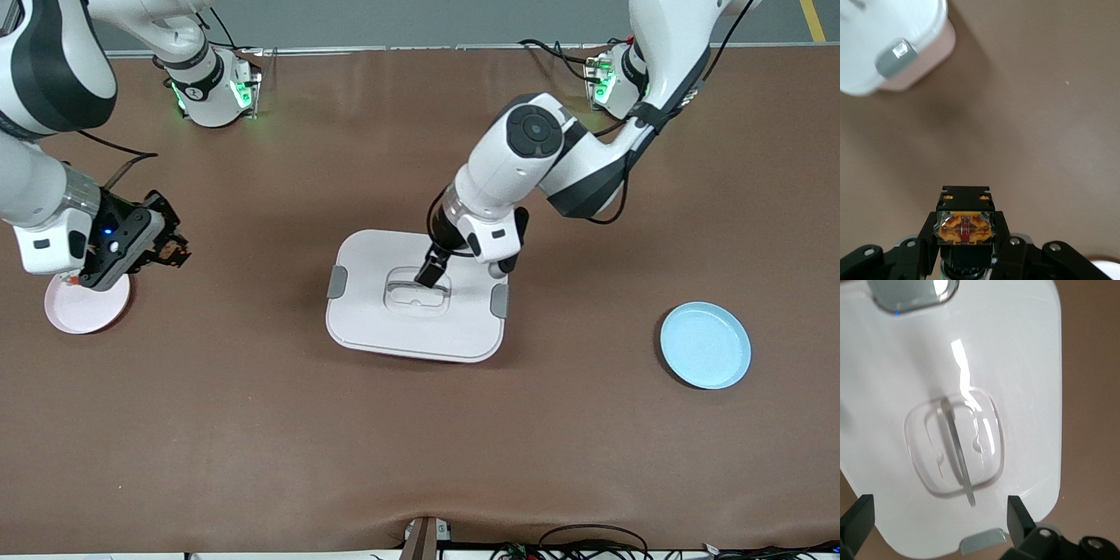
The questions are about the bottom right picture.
Operator: From the wrist camera, does the lid at (884, 367) show up left or right of the gripper?
Robot: Aligning the TCP with the lid at (884, 367) requires a shift to the left.
Operator: vertical distance from gripper axis to the lid at (884, 367) (end-effector frame)?
Robot: To line the gripper up with the lid at (884, 367) in its own frame, it must move 0.105 m up.
Operator: how far till the fingertips are even with the lid at (884, 367)
Robot: Ignoring sideways offset, the lid at (884, 367) is ahead of the fingertips along the gripper's axis by 0.031 m.
